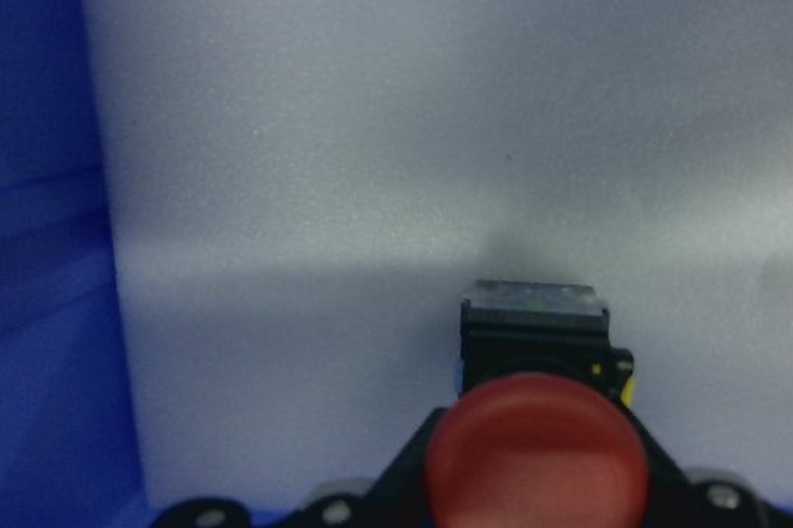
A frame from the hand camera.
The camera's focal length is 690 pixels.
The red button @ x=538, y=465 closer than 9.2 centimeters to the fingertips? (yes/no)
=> yes
